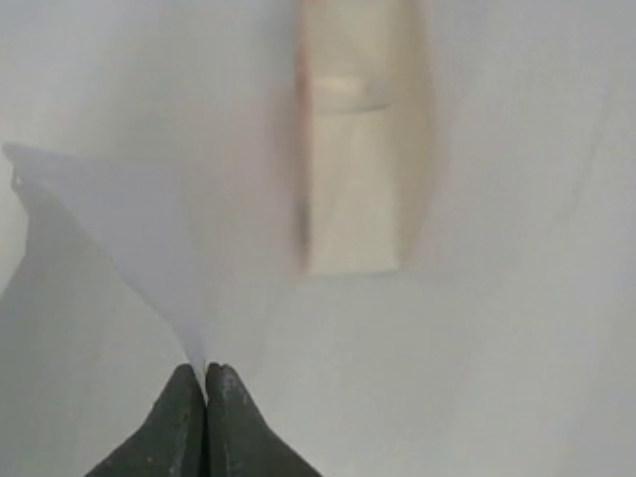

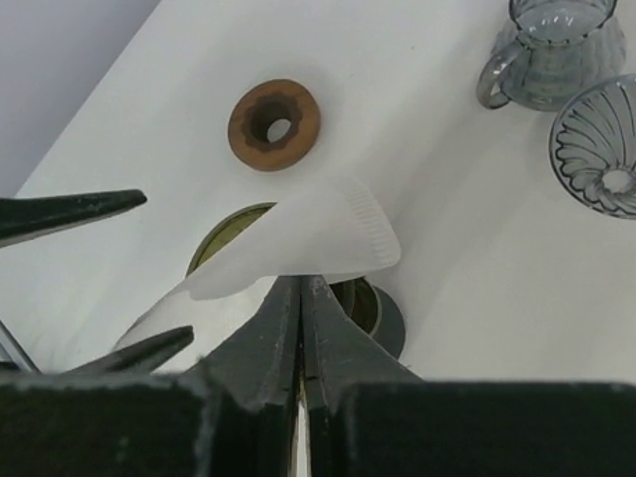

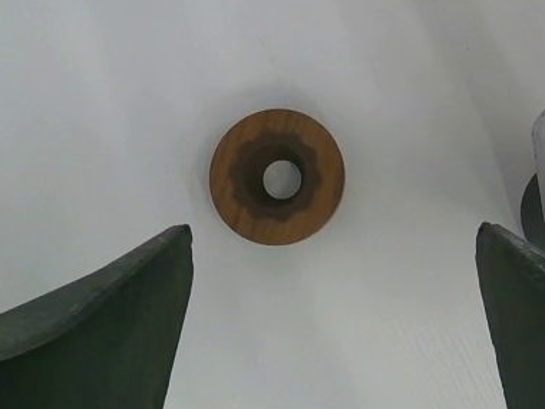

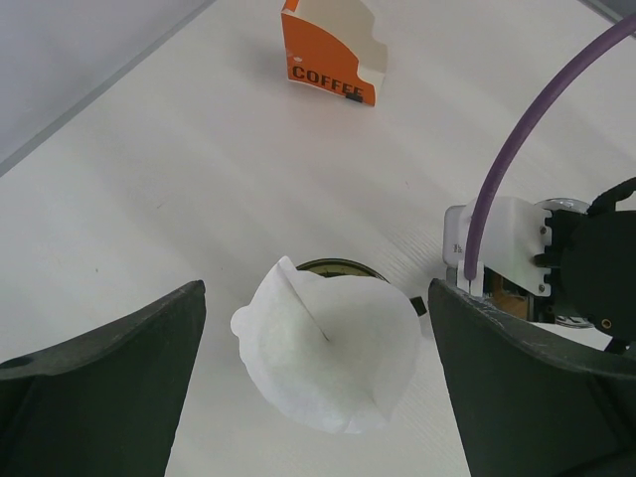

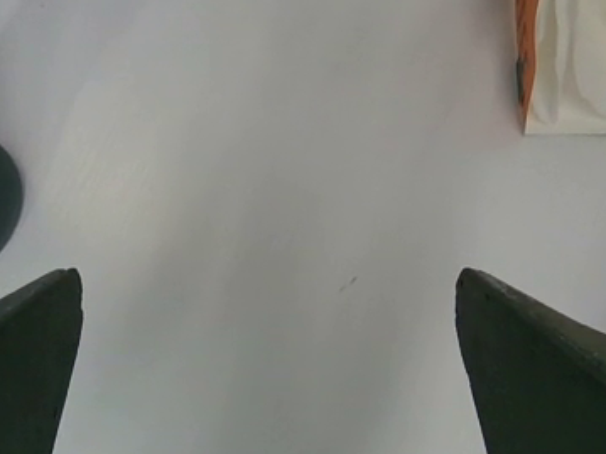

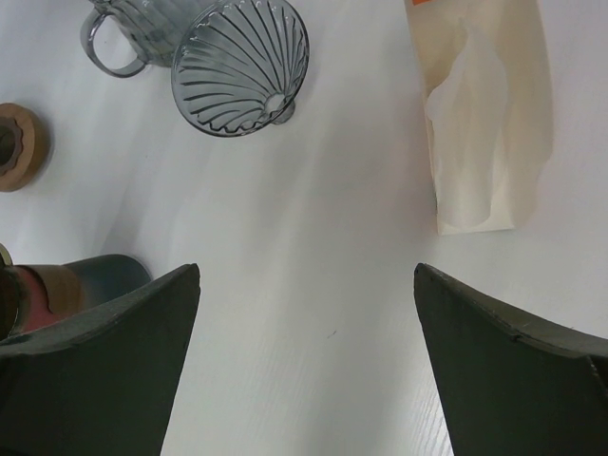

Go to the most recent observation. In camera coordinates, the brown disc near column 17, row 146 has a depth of 0.40 meters.
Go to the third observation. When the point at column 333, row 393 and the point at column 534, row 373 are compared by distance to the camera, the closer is the point at column 534, row 373.
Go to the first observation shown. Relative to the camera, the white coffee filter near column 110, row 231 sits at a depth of 0.46 meters.
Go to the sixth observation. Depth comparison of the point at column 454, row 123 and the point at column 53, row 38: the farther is the point at column 53, row 38.
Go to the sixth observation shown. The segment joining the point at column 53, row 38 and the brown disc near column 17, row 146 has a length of 0.14 meters.
